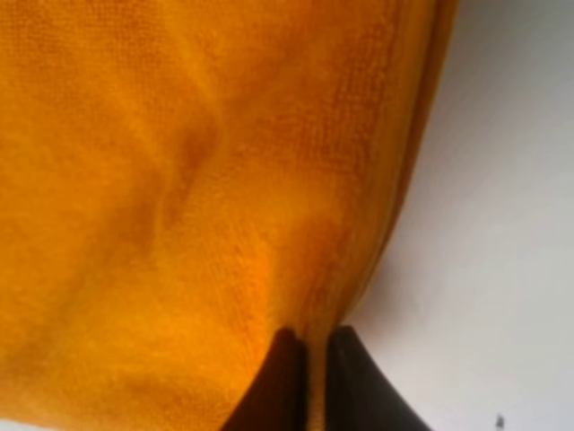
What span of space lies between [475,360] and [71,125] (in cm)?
13.8

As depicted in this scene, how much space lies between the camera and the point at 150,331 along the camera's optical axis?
6.66 inches

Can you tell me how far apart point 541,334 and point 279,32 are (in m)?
0.113

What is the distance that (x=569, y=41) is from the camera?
132 mm

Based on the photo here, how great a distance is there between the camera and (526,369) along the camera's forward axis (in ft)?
0.541

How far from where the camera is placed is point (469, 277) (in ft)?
0.520

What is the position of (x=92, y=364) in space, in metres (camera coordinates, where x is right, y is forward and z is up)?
(-0.062, 0.177, -0.049)

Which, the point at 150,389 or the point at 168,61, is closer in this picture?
the point at 168,61

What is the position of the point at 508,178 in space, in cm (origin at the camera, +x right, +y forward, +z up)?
(5.9, 14.6, 0.9)

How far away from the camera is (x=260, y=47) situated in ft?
0.436

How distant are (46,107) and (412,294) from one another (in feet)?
0.388

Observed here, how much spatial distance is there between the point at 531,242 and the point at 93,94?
0.414ft

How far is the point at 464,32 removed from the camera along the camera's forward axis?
13.7 cm

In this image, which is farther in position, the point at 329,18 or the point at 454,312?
the point at 454,312

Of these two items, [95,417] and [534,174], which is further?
[95,417]

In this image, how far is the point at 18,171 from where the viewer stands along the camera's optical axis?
16.2 centimetres

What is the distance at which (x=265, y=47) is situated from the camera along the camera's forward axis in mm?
133

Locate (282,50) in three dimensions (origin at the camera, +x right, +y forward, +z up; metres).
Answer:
(-0.001, 0.132, 0.039)

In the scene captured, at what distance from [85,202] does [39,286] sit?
0.035 meters

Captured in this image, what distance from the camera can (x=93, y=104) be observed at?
0.494 feet

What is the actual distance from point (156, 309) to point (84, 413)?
4.6 cm
